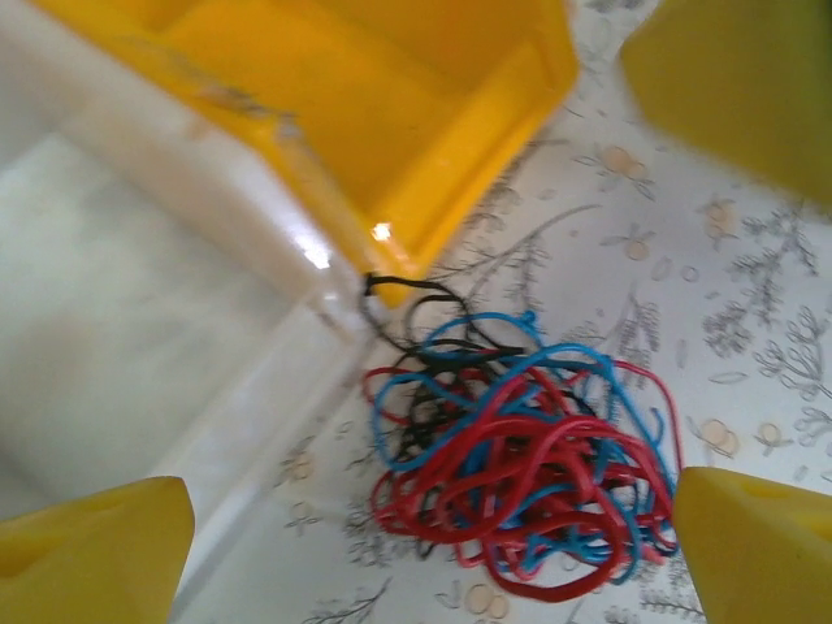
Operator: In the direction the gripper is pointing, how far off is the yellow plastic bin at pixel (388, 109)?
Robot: 163 mm
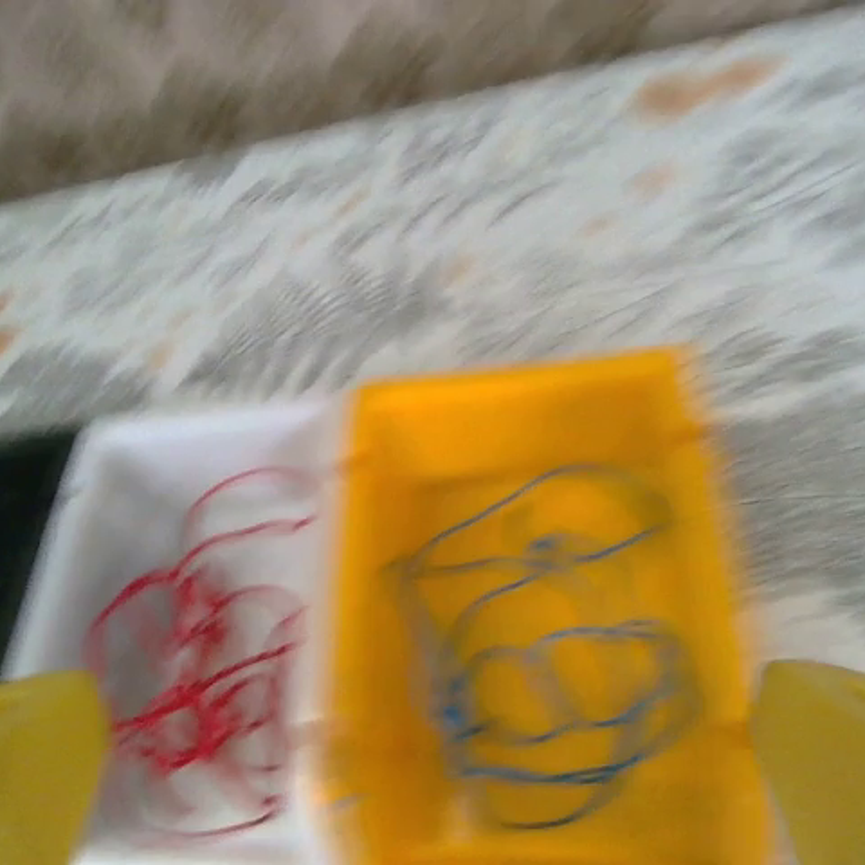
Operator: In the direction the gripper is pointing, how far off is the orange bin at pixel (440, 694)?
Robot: 133 mm
